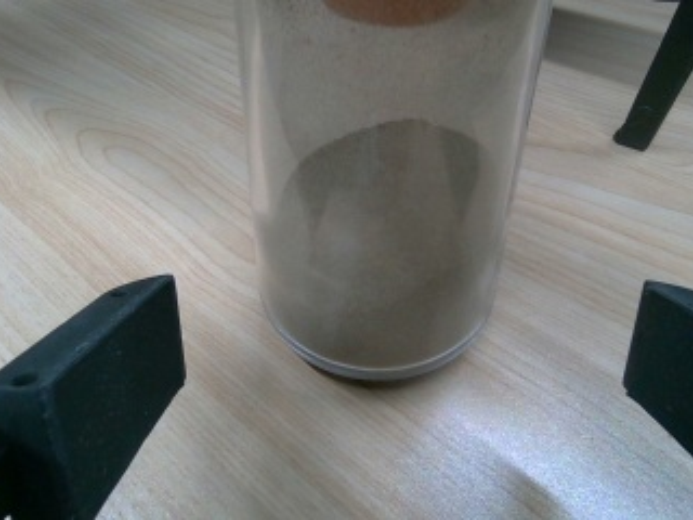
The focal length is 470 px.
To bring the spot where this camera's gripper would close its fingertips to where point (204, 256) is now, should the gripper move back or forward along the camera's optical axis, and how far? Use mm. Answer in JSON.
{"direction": "forward", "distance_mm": 28}

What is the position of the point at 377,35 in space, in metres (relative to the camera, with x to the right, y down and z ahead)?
(0.004, -0.031, 0.065)

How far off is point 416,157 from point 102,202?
0.123m

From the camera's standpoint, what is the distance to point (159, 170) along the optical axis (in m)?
0.169

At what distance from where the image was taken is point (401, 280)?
0.299 ft

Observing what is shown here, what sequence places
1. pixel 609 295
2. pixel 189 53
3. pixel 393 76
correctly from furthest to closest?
pixel 189 53 → pixel 609 295 → pixel 393 76

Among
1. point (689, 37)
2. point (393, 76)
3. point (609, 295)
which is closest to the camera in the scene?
point (393, 76)

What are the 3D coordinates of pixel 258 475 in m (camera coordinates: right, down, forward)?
(-0.018, 0.045, 0.099)

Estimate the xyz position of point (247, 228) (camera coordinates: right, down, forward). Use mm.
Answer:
(-31, -10, 148)

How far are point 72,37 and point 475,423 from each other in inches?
10.58

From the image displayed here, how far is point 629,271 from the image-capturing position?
13.4 centimetres

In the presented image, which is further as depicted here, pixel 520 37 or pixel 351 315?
pixel 351 315

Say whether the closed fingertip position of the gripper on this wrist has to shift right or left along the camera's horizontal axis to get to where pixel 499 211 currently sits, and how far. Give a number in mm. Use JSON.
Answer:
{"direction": "right", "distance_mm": 18}

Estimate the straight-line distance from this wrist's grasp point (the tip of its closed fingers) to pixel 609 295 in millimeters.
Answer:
64

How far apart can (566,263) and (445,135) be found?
8.3 centimetres

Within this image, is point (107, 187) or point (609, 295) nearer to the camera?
point (609, 295)

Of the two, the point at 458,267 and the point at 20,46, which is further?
the point at 20,46

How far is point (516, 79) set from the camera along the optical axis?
0.245 ft

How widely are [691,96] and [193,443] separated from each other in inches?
9.27

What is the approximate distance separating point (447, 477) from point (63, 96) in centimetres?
21.4

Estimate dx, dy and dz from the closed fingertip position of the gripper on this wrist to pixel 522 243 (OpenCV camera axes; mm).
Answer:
(42, -14, 30)

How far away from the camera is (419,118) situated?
72 millimetres

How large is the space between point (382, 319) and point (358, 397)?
0.079ft

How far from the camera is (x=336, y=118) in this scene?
74 mm

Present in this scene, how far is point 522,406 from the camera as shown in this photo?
0.108 m

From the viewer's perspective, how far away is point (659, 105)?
16.6 centimetres

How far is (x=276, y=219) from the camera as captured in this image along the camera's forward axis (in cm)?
9.3
